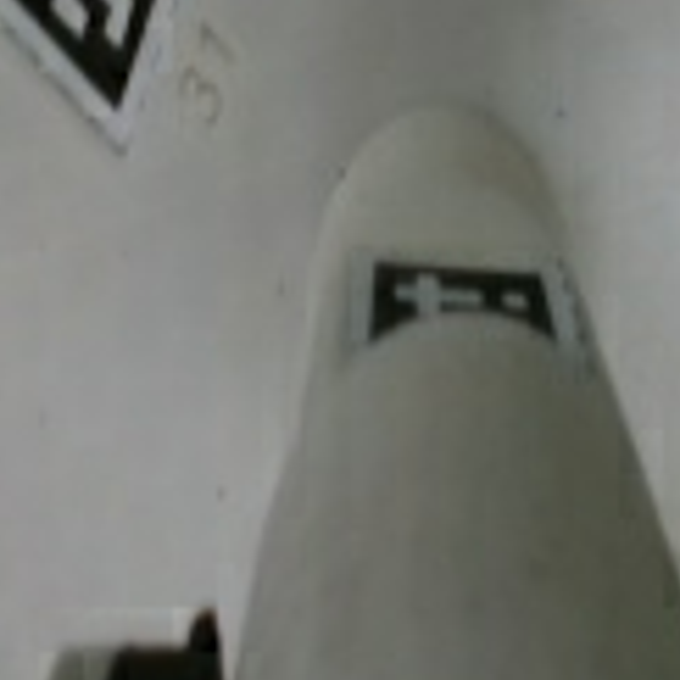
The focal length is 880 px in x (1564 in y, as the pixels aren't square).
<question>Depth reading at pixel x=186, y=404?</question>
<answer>148 mm.</answer>
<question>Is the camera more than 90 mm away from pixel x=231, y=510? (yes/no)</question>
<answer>Yes.</answer>
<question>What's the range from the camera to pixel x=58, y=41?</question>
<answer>138 mm.</answer>
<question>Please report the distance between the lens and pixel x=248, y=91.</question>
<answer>137 mm.</answer>
